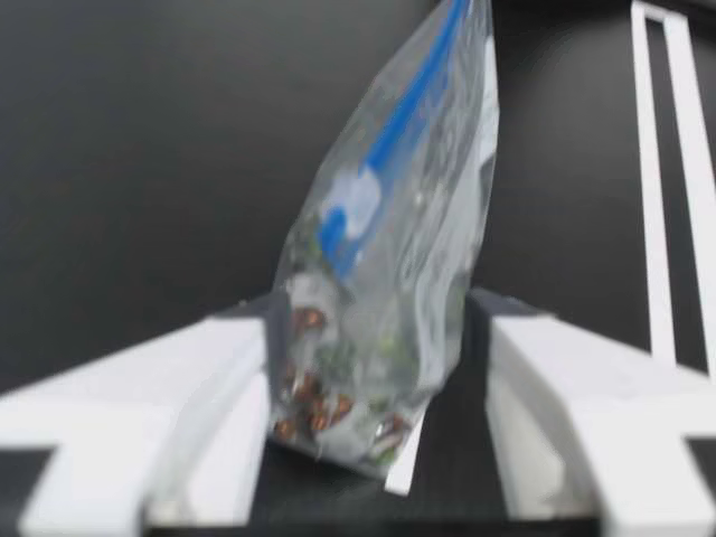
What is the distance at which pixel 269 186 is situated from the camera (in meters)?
0.342

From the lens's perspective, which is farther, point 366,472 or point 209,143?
point 209,143

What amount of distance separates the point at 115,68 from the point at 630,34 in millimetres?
359

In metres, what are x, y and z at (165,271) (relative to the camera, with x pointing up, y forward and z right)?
(-0.003, 0.297, -0.090)

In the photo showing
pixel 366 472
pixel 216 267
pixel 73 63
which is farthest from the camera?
pixel 73 63

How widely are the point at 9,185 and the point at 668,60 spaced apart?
1.410 ft

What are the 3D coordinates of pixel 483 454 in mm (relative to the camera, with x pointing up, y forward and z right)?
(-72, 270, 39)

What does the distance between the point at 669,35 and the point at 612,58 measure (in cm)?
7.6

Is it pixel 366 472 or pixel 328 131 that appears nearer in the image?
pixel 366 472

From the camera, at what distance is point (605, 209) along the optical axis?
1.259ft

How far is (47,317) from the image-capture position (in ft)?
0.892

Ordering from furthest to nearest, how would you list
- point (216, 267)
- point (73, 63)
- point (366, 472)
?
point (73, 63) > point (216, 267) > point (366, 472)

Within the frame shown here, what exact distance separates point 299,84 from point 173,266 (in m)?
0.147

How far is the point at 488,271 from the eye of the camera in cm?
33.6

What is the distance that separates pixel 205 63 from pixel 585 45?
26.3cm

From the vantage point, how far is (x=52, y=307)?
0.275m

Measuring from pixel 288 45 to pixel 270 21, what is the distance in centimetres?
2.5

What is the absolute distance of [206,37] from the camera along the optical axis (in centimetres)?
40.9

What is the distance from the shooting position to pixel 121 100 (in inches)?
14.16

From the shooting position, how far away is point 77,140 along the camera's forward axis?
1.100 feet

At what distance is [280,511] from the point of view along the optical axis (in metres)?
0.240

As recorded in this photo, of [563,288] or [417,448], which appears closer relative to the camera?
[417,448]

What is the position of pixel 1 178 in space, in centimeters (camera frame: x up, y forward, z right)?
(3.8, 31.1, -16.5)
